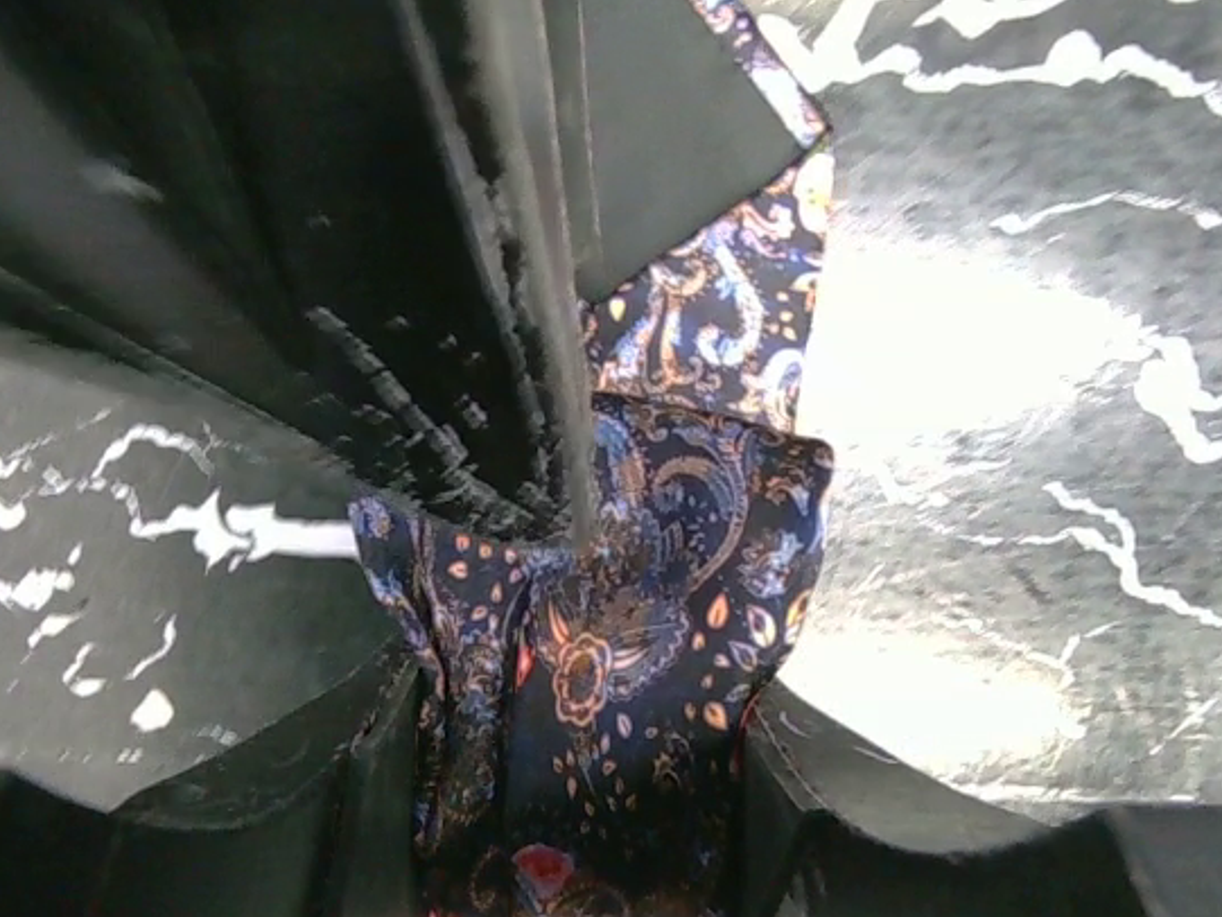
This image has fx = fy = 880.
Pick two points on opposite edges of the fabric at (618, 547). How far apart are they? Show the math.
True size ≈ 6.0 cm
Edge pixels: (360, 547), (823, 547)
Size in pixels = 823 - 360 = 463 px
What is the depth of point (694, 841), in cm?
10.2
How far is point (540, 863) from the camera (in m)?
0.103
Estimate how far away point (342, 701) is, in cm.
10.2
